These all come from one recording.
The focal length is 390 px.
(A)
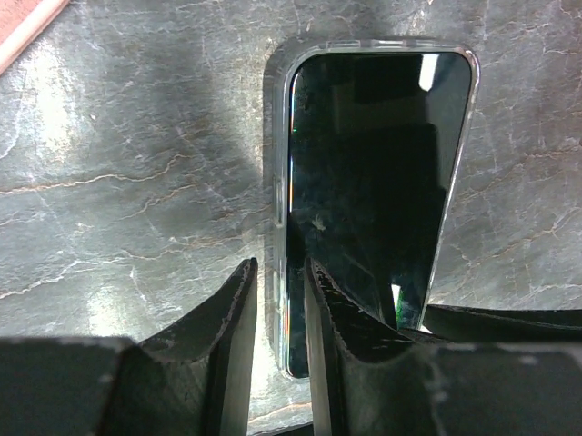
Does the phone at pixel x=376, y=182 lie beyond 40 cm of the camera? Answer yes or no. no
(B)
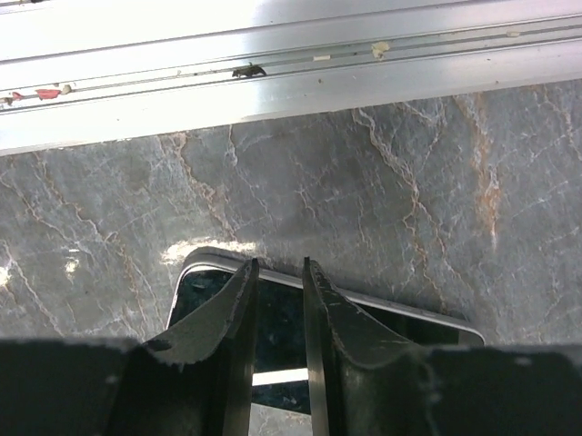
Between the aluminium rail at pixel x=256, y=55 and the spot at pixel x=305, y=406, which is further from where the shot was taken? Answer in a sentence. That would be the spot at pixel x=305, y=406.
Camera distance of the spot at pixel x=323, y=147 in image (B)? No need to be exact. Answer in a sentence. It's about 16 cm away.
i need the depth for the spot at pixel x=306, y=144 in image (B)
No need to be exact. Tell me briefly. 15 cm.
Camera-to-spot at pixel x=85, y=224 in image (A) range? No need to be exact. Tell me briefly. 13 cm.
